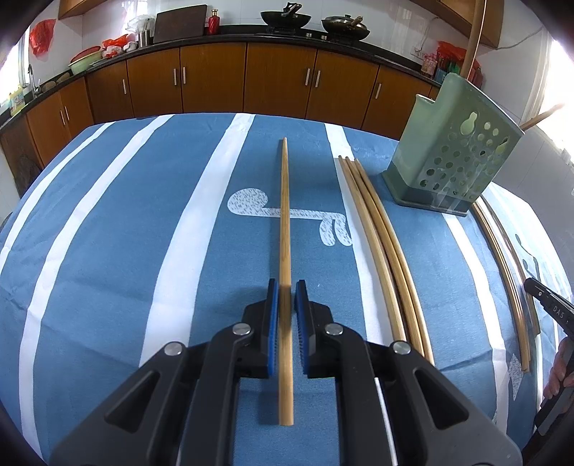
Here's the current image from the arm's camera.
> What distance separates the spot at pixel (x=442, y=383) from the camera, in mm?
43 millimeters
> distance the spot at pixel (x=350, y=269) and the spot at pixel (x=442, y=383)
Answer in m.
0.108 meters
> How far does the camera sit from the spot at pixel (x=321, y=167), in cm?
22.4 centimeters
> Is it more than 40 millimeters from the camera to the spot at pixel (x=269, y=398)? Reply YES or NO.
YES
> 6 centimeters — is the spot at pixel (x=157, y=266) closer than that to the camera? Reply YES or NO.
NO
